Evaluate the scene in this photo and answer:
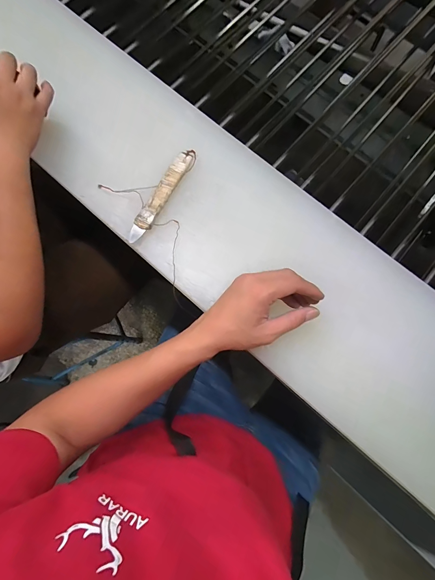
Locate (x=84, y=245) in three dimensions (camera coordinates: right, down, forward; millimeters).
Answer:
(-290, -97, 641)

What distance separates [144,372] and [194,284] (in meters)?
0.141

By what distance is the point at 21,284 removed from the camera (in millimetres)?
369

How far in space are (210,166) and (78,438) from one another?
1.393ft

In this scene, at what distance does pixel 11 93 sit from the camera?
1.233ft

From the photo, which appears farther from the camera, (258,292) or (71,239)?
(71,239)

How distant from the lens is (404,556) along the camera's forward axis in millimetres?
1012

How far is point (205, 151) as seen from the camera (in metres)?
0.470

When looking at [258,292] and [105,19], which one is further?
[105,19]

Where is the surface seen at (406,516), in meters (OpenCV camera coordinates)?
(0.466, 0.558, 0.722)

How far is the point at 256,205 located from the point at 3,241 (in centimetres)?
35.1

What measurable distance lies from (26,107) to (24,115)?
12 millimetres

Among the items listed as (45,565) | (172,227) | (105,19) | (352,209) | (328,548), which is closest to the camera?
(45,565)

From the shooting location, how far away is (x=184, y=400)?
1.707ft

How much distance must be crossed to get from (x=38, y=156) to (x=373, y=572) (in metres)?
1.558

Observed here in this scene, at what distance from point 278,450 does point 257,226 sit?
397 millimetres

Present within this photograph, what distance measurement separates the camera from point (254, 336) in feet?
1.142

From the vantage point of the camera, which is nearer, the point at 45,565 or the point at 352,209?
the point at 45,565

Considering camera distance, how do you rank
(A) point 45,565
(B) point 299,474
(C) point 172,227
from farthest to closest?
(B) point 299,474
(C) point 172,227
(A) point 45,565

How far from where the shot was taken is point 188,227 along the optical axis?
1.454 feet

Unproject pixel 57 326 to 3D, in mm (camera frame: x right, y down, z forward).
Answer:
(-303, 68, 554)

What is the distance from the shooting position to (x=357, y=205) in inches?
34.36

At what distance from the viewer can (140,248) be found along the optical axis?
0.434 m
